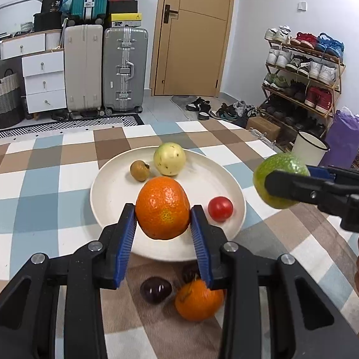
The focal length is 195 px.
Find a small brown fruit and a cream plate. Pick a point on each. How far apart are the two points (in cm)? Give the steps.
Small brown fruit: pixel (139, 170), depth ~ 34.7 cm
Cream plate: pixel (112, 188), depth ~ 33.3 cm
Gap across the image ~ 5.8 cm
Depth gap = 34.7 - 33.3 = 1.4 cm
Straight-line distance = sqrt(gap across the image**2 + depth gap**2) = sqrt(5.8**2 + 1.4**2) = 6.0 cm
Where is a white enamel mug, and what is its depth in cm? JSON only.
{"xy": [310, 147], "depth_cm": 121.7}
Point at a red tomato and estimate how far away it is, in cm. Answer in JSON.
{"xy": [219, 208], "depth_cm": 28.4}
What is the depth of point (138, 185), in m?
0.353
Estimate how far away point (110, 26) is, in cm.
152.8
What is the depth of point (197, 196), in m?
0.342
